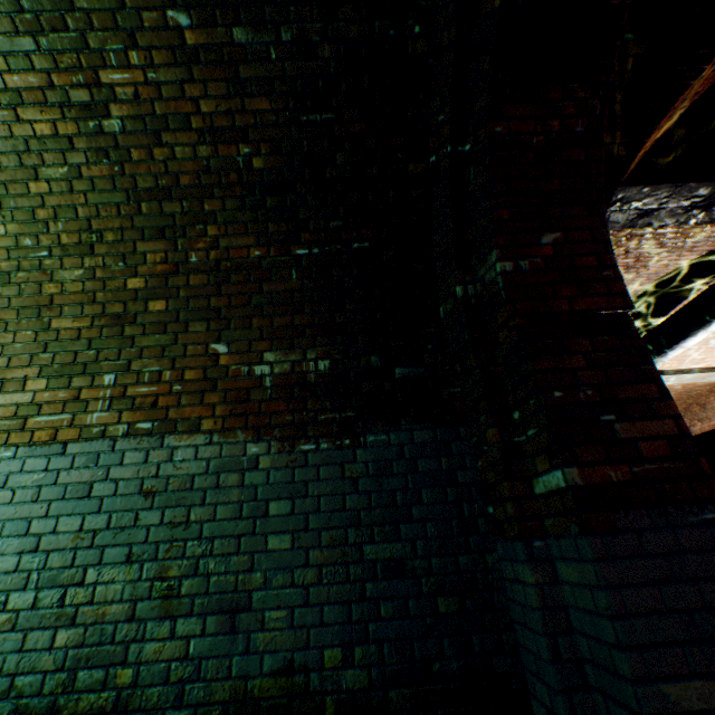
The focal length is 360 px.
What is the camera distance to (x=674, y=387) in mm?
10062

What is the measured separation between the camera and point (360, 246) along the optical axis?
9.12ft

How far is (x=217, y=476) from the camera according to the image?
225 centimetres

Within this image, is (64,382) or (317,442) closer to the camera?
(317,442)

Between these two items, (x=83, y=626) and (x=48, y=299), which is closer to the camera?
(x=83, y=626)

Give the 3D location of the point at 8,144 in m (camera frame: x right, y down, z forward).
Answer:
(-2.50, -1.52, 2.56)

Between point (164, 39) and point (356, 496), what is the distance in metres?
3.20

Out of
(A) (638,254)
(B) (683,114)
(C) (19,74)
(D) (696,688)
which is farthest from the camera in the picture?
(A) (638,254)

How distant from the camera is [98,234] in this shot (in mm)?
2715

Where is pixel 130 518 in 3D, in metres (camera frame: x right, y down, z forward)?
(-1.37, 0.97, 2.15)

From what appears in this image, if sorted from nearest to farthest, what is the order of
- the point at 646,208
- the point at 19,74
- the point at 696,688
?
1. the point at 696,688
2. the point at 19,74
3. the point at 646,208

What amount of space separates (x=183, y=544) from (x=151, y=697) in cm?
67

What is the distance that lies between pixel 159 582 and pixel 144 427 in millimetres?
937

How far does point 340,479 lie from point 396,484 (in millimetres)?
350

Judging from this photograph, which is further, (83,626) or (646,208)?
(646,208)

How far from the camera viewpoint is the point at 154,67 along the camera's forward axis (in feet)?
7.93

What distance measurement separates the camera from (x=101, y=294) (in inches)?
106

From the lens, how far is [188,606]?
76.7 inches

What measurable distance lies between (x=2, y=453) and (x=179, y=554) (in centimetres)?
140

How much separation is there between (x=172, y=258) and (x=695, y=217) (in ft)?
17.2

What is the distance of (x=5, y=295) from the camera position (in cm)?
269

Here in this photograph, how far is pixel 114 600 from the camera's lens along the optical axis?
196 centimetres

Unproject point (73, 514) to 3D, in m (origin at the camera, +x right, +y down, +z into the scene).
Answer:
(-1.72, 0.95, 2.16)
